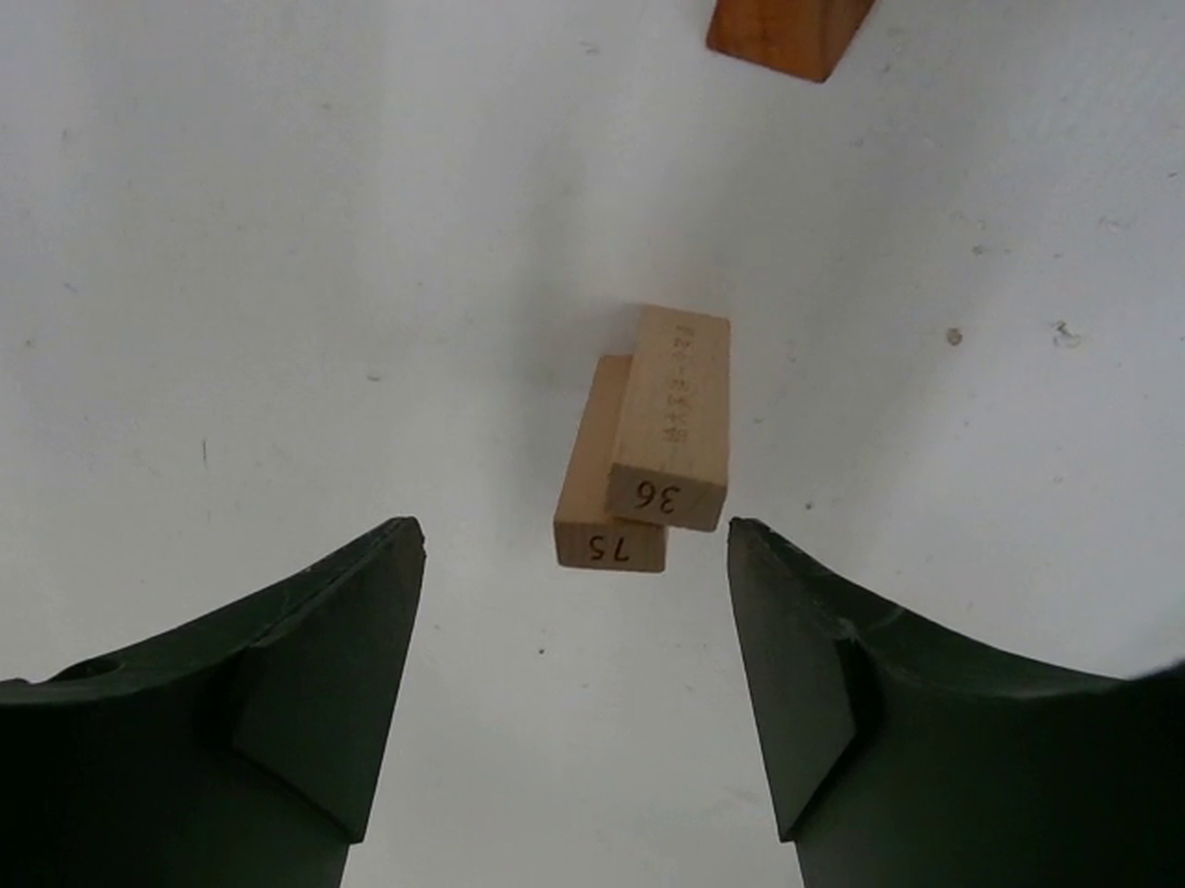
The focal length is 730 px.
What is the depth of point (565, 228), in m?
0.20
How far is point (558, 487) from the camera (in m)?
0.25
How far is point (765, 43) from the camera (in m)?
0.16
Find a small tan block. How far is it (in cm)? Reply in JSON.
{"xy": [669, 476], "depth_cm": 14.7}
